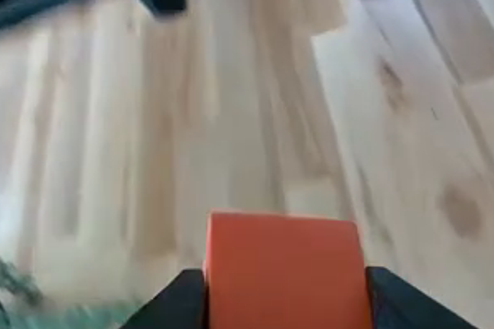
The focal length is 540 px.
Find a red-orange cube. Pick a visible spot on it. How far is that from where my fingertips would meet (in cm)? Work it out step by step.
Where the fingertips would meet: pixel (284, 298), depth ≈ 11.0 cm
Red-orange cube: pixel (285, 308), depth ≈ 9.3 cm
Forward = object depth - fingertip depth = 9.3 - 11.0 = -1.7 cm
Right of the fingertips ≈ -0.1 cm
Down from the fingertips ≈ -0.1 cm
Straight-line distance = √(forward² + right² + down²) = √((-1.7)² + (-0.1)² + (-0.1)²) = 1.7 cm
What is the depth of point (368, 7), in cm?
45.4
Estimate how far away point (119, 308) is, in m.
0.38
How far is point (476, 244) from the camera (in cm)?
32.0
